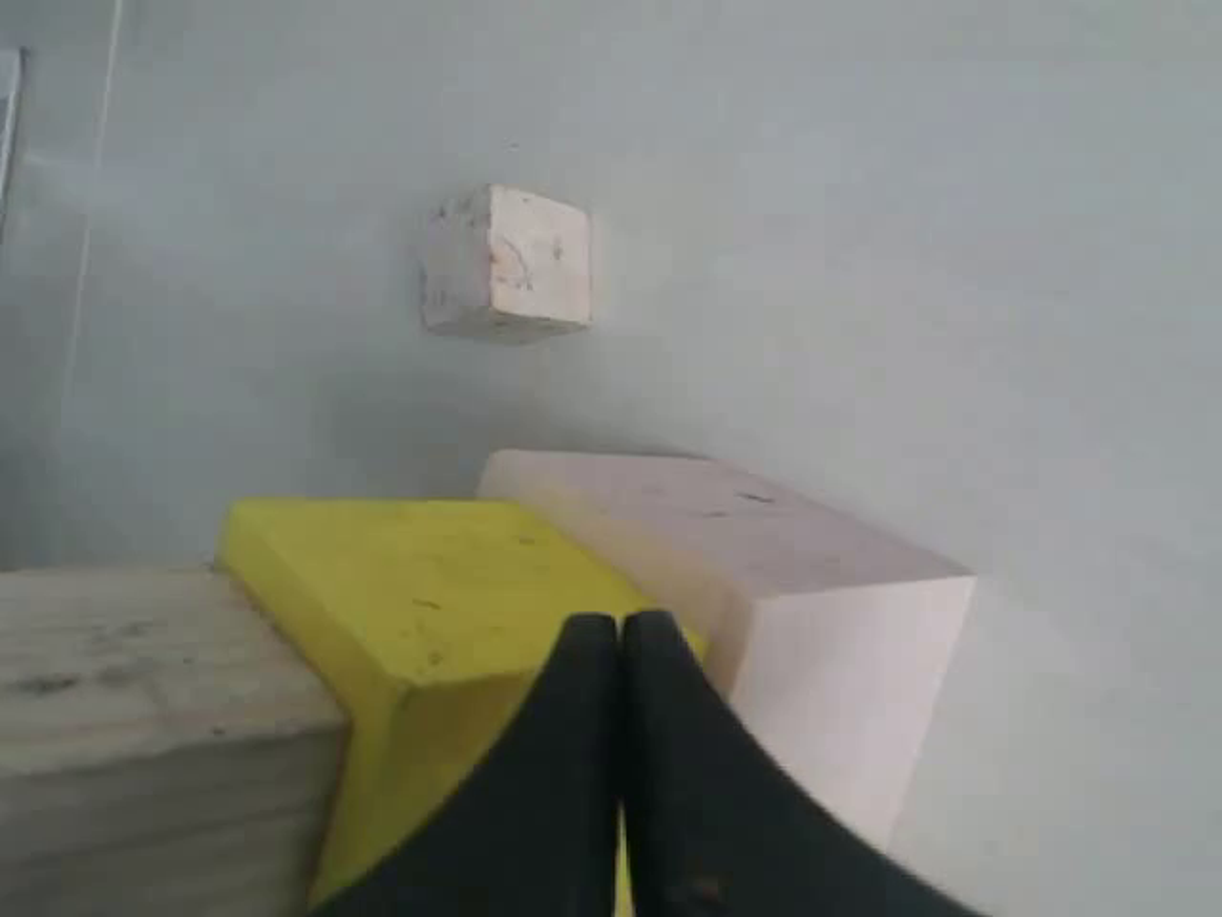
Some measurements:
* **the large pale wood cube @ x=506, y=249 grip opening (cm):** 5
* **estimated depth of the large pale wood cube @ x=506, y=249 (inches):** 11
